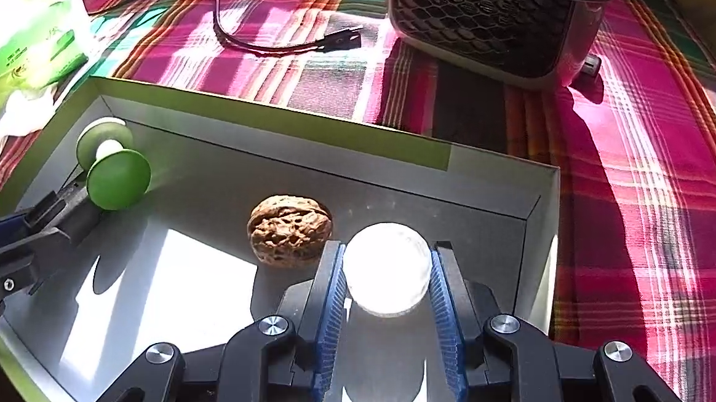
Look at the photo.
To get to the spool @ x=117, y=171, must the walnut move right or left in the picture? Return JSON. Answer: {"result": "left"}
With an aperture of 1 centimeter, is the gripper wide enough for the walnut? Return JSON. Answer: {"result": false}
